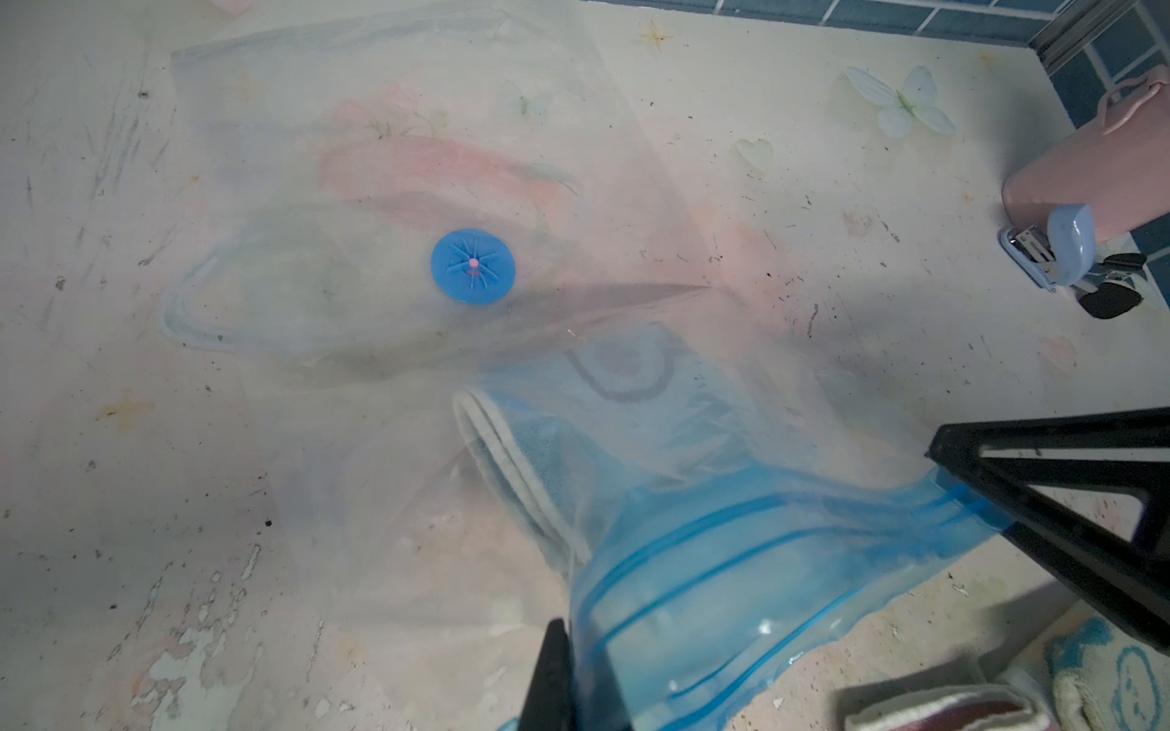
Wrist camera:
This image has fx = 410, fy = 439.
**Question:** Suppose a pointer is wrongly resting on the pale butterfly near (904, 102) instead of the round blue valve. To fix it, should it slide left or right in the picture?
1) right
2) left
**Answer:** 2

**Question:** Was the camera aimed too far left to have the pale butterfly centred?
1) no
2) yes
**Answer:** 2

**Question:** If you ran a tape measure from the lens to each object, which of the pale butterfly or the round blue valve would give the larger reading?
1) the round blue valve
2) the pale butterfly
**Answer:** 2

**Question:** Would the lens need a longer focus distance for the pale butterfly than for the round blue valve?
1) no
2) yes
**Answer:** 2

